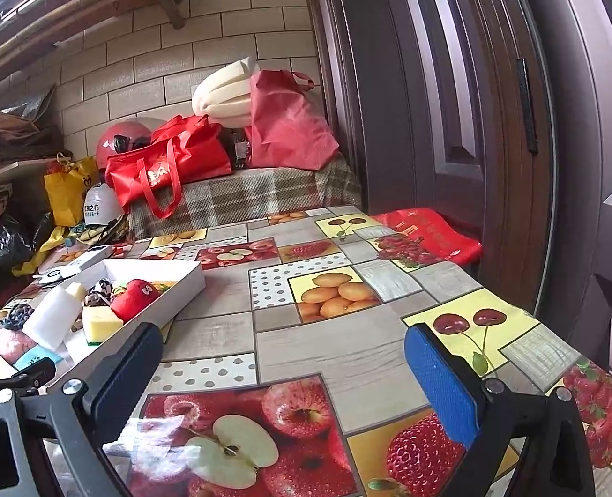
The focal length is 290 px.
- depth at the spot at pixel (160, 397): 21.1 centimetres
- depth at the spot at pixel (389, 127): 82.7 centimetres
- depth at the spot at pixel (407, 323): 28.9 centimetres
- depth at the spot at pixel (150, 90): 95.7 centimetres
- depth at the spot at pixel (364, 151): 84.7 centimetres
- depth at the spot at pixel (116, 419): 6.1 centimetres
